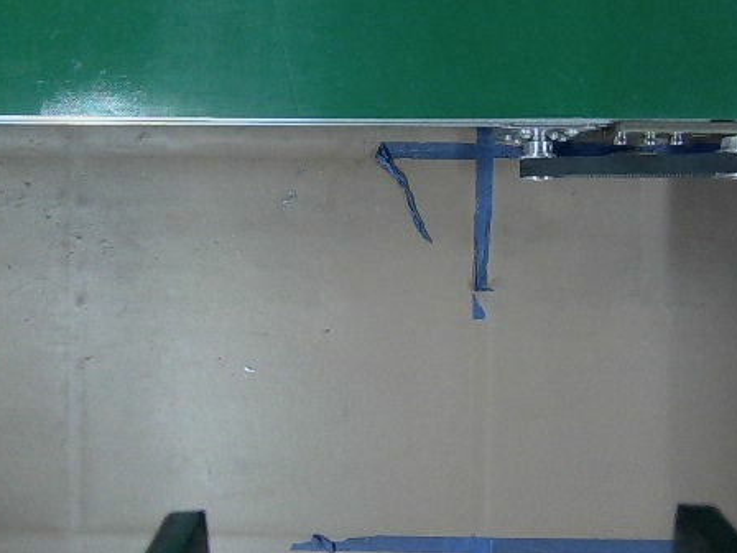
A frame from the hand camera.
For this image, determine the depth of the point at (729, 537). Give it in inches.
5
So how far away from us is the point at (79, 451) in this picture (inches)?
19
the depth at the point at (229, 487) (inches)?
19
Where along the depth axis is the point at (632, 135), counting from the camera (inches)?
15
Of the point at (222, 494) and the point at (495, 69), which has the smaller depth?
point at (495, 69)
I'd like the distance from the camera to the point at (370, 18). Give it in inches.
15
